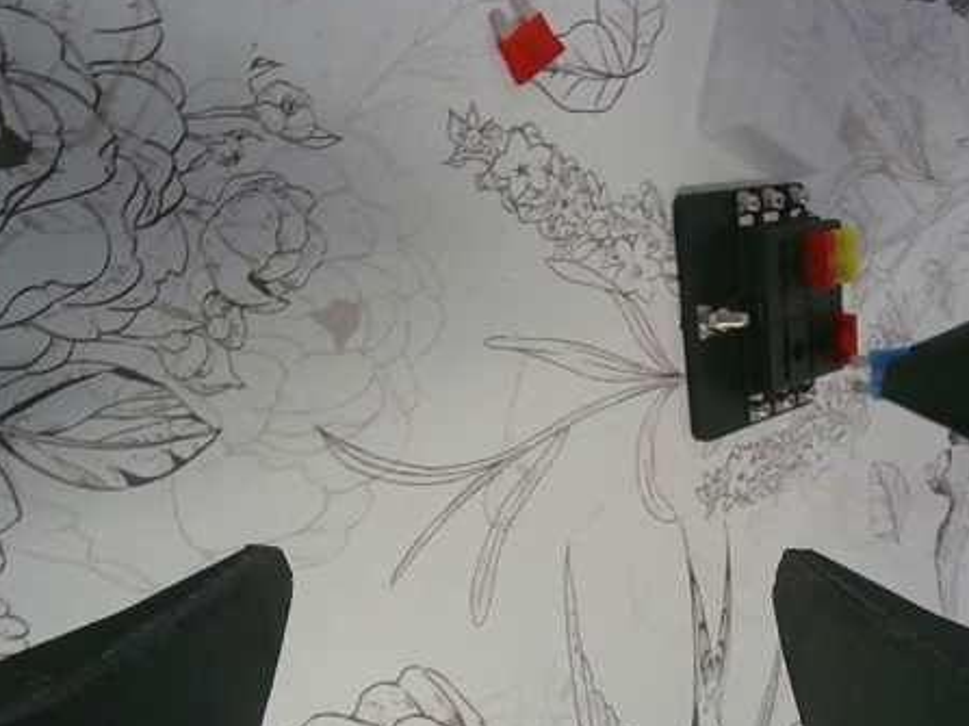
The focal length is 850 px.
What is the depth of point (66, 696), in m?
0.084
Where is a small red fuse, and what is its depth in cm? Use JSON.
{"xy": [527, 46], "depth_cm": 23.4}
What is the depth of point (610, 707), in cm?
29.4
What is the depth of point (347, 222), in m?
0.211
